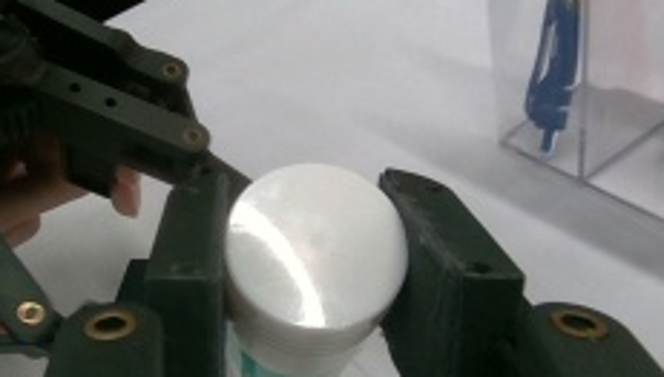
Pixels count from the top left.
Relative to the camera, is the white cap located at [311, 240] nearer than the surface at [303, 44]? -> yes
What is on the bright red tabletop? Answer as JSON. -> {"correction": "The tabletop is white or pale grey, not bright red.", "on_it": ["clear divided container"]}
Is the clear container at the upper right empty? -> No, there is a blue object in it.
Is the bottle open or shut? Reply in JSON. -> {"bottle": "shut"}
